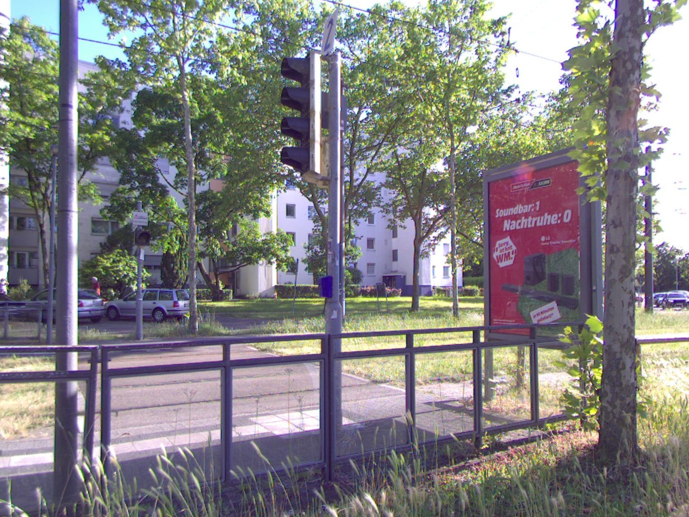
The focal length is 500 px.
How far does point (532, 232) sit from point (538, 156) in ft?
2.61

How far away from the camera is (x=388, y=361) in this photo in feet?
29.5

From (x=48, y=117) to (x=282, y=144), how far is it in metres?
2.15

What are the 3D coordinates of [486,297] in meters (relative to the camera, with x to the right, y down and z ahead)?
(1.67, 0.44, 6.08)

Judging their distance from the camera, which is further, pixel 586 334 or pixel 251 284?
pixel 251 284

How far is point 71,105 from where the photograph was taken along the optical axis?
8.94ft

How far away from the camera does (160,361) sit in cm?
911

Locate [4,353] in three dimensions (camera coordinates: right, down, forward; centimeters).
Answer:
(-661, 176, 942)

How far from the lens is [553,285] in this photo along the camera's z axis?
529cm

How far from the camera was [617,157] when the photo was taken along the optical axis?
3.74 metres

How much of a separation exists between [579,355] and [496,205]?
2.34 m

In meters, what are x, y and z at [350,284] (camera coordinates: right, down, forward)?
(0.59, 2.50, 49.42)

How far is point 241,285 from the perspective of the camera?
44.8 m

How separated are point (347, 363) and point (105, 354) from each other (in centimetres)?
495

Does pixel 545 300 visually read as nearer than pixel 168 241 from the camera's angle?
Yes

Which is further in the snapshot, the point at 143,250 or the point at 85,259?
the point at 143,250

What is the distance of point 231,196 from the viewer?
2434 cm

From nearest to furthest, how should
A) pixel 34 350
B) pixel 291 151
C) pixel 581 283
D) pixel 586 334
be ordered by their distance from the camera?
pixel 586 334 < pixel 291 151 < pixel 581 283 < pixel 34 350

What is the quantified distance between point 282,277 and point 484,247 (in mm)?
45164

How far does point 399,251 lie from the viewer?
58.2m

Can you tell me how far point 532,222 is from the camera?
5.62 meters

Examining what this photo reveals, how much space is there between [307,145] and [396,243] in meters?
54.4

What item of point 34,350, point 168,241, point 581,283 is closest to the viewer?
point 581,283
